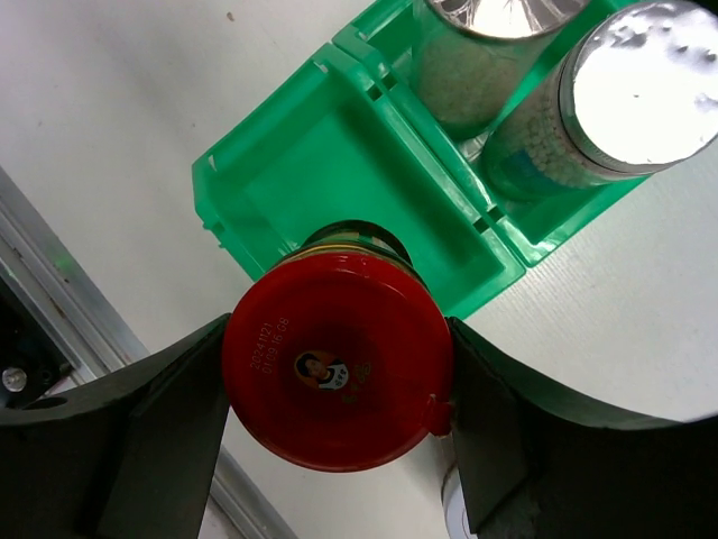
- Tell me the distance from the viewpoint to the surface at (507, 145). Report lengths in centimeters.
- Approximately 23.7 cm.
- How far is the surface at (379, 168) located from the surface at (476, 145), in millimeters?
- Approximately 68 mm.
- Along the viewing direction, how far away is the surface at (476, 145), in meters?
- Approximately 0.299 m.
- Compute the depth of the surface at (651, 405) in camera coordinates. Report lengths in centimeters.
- Approximately 31.0 cm.
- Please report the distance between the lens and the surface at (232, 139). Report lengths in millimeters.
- Approximately 274 mm.
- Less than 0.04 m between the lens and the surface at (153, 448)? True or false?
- False.
